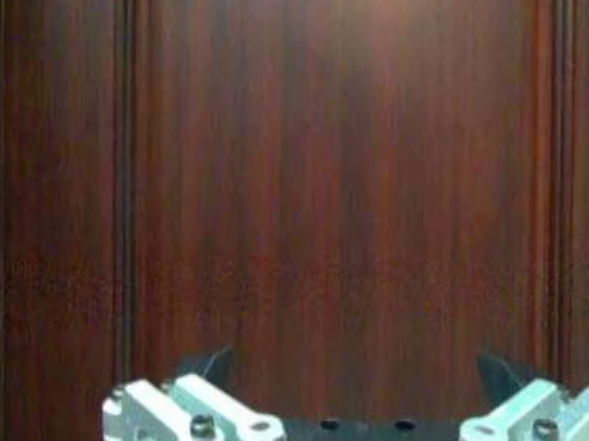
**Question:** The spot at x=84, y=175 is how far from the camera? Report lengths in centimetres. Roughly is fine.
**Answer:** 51 centimetres.

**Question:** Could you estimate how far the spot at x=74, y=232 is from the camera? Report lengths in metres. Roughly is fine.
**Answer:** Its depth is about 0.52 metres.

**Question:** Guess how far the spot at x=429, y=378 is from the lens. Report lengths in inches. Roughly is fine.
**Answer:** 19 inches from the camera.

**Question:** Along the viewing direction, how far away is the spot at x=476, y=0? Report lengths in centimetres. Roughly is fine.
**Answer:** About 47 centimetres.

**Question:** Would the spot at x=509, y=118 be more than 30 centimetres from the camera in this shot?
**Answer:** Yes

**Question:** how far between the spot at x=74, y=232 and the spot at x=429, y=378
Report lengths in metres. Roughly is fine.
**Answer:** Around 0.36 metres, point to point.

